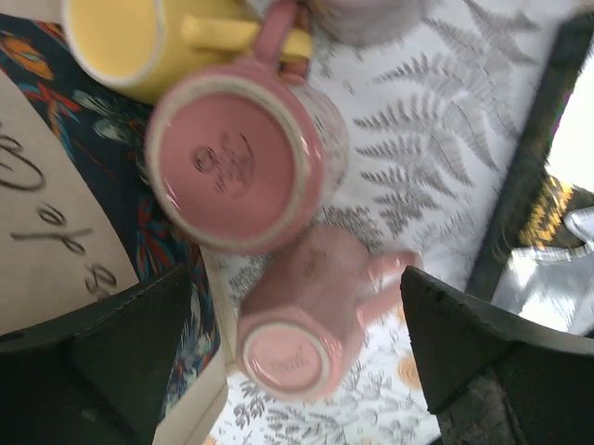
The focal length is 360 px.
Were the pink mug at <322, 287> swapped with the yellow mug at <136, 46>, would the pink mug at <322, 287> move toward the right side of the frame? no
A guess about which side of the yellow mug at <136, 46> the pink mug at <322, 287> is on turned out incorrect. Which side was guessed, right or left? left
If a waterline drawn on the image rose steadily from its bottom edge, which of the yellow mug at <136, 46> or the pink mug at <322, 287> would it reach last? the yellow mug
